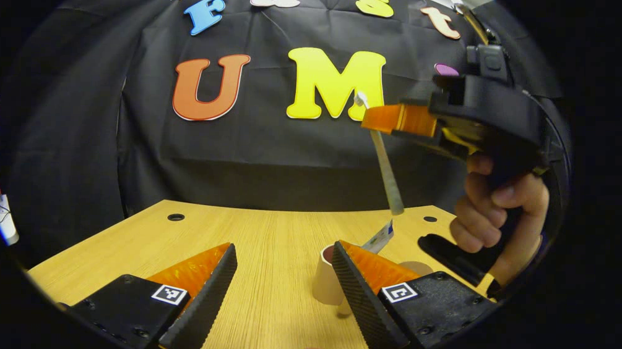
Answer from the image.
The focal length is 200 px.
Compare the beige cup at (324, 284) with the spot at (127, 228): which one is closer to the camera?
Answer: The beige cup at (324, 284).
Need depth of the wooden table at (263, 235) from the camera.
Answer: 43.6 centimetres.
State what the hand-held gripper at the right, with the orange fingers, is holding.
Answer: A thin, light-coloured utensil with a long handle.
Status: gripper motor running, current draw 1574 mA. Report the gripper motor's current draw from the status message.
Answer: 1574 mA.
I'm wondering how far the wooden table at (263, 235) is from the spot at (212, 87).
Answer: 53.7 centimetres.
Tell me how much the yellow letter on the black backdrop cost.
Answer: I can't tell its price from a photo.
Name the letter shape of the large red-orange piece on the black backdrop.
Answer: The letter U.
